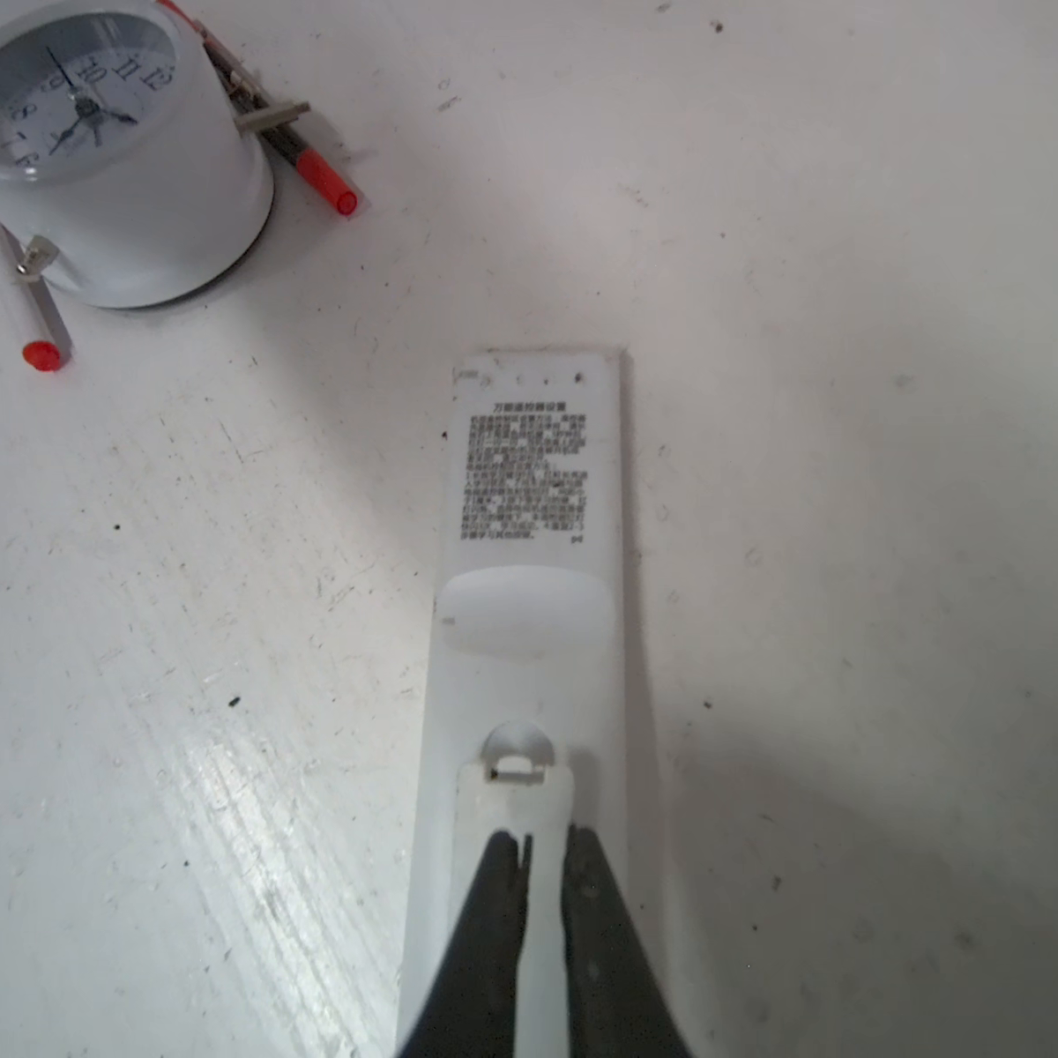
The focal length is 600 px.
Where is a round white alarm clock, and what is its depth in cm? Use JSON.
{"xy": [102, 166], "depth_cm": 16.6}
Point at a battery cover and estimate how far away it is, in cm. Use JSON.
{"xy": [517, 805], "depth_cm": 12.2}
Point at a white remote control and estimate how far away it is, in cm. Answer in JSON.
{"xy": [532, 512], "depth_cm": 15.5}
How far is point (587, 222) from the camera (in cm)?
20.6
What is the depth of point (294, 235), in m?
0.214
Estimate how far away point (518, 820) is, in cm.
12.1
